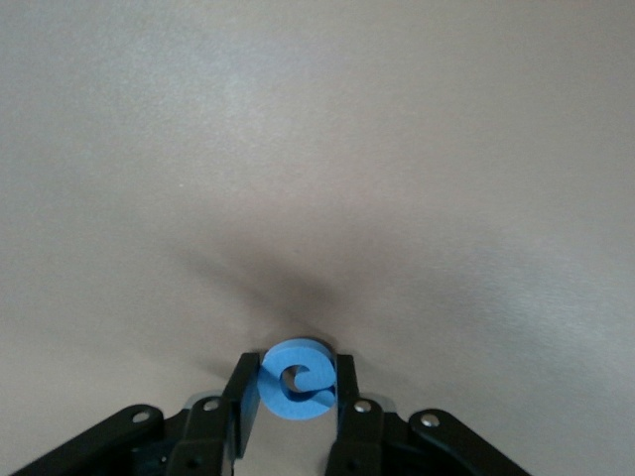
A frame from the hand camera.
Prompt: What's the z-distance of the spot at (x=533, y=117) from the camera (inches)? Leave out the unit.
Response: 5.9

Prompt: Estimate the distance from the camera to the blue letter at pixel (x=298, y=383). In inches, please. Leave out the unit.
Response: 5.9

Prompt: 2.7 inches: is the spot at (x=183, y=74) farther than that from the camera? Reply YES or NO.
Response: YES

